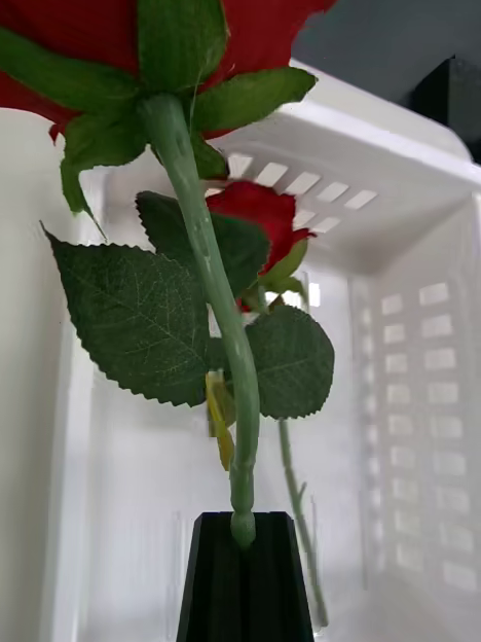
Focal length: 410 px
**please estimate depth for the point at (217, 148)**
23.8 cm

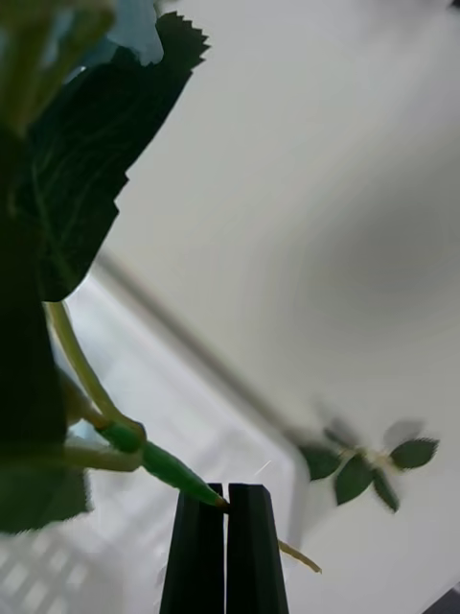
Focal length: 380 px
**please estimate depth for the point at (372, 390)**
36.4 cm

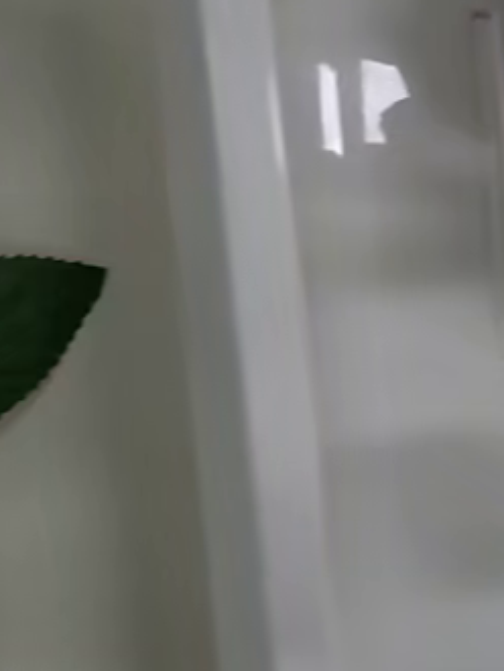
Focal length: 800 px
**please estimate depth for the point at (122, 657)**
15.6 cm

